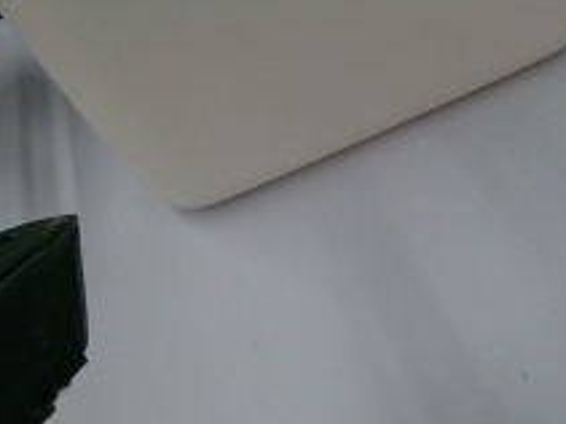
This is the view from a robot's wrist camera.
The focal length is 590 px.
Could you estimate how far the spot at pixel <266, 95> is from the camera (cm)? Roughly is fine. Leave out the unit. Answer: 24
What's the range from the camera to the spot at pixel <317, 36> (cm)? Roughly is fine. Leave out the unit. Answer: 22
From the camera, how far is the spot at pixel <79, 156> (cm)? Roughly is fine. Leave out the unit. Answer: 34
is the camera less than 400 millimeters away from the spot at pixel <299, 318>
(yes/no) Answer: Yes.
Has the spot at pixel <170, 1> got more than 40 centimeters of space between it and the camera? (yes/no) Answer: No.
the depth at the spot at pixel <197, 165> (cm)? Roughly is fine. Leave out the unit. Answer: 26
